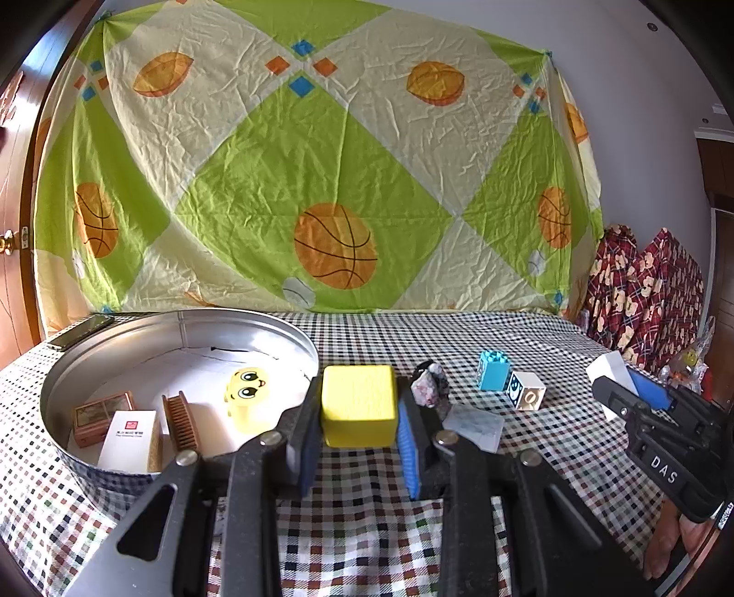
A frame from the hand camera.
<question>With two side-by-side cameras at this spot, which would have the bigger pixel offset between views: the wooden comb or the blue brick at 493,369?</question>
<answer>the wooden comb</answer>
<question>From the camera's view, the space between the yellow face toy and the yellow cube at 359,404 lies on which side of the yellow face toy, left or right?</question>
<answer>right</answer>
<question>If the aim is to nudge the yellow face toy so it ends up nearer the white picture cube at 525,391, should the gripper contact the yellow face toy on its right or left side from the camera's perspective?</question>
<answer>left</answer>
<question>Working left-to-right across the frame, which of the white picture cube at 525,391 and the yellow cube at 359,404 gets handled last, the white picture cube at 525,391 or the yellow cube at 359,404?</question>
<answer>the white picture cube</answer>
<question>If a robot asked for the rightmost of the wooden comb and the dark speckled stone picked the wooden comb, did it make a mistake?</question>
<answer>yes</answer>
<question>If the true camera distance of the yellow cube at 359,404 were mistakenly recorded as the distance of the yellow face toy, would the recorded value for the yellow face toy be too high or too low?</question>
<answer>too low</answer>
